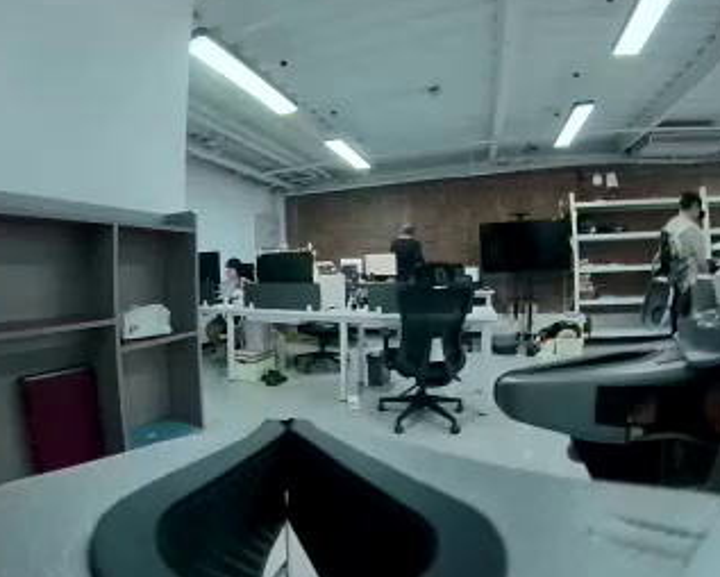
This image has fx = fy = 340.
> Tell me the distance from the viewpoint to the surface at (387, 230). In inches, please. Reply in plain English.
Looking through the camera, the surface at (387, 230) is about 206.2 in away.
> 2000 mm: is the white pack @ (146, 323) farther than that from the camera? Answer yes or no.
No.
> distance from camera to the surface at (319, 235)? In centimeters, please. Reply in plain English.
The depth of the surface at (319, 235) is 543.7 cm.
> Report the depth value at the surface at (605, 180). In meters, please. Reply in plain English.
The distance between the lens and the surface at (605, 180) is 4.299 m.
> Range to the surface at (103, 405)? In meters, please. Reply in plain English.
The z-distance from the camera to the surface at (103, 405) is 0.631 m.
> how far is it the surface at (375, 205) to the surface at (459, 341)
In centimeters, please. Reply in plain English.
Measured point to point, the surface at (375, 205) and the surface at (459, 341) are 331.3 cm apart.
